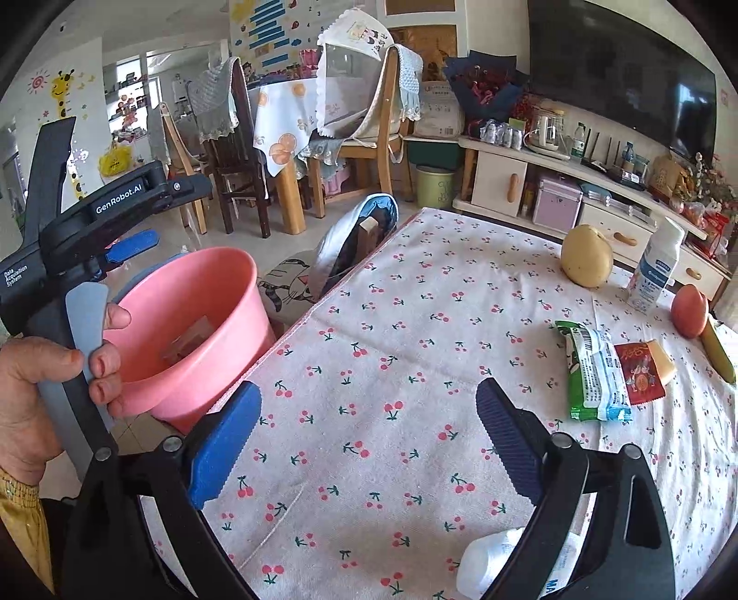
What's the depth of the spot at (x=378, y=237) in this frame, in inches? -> 20.4in.
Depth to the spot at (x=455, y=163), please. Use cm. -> 128.4cm.
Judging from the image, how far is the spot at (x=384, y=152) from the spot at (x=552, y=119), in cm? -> 84.5cm.
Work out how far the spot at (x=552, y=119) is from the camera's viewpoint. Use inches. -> 35.9in.
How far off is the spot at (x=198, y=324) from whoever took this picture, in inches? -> 12.7in.
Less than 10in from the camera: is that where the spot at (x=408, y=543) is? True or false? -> True.
